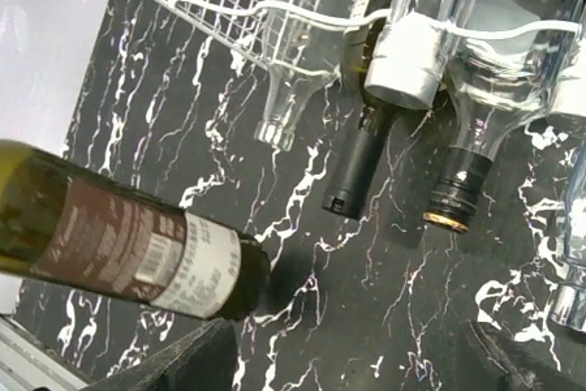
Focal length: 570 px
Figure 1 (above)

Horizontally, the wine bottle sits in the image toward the left.
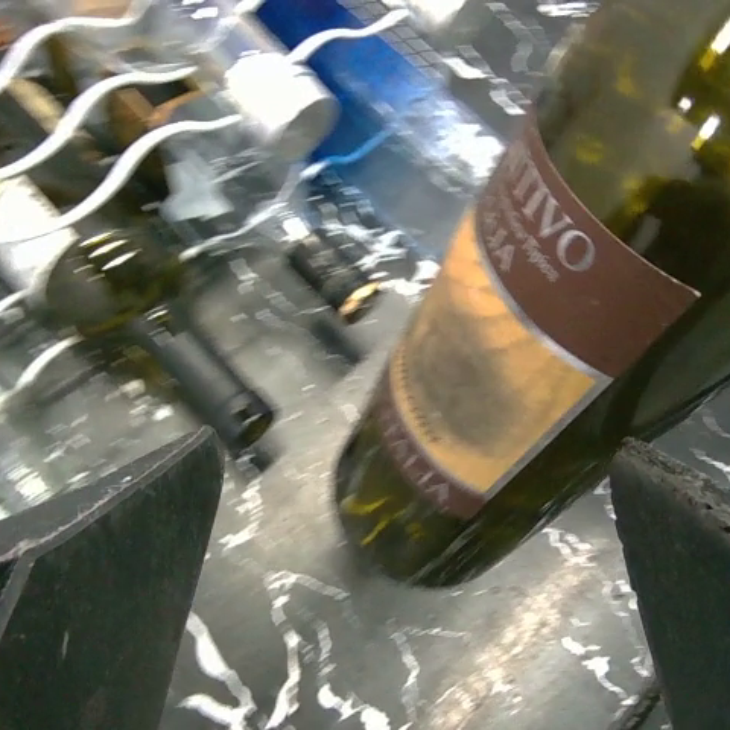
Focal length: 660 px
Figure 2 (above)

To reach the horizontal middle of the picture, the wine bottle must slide left.
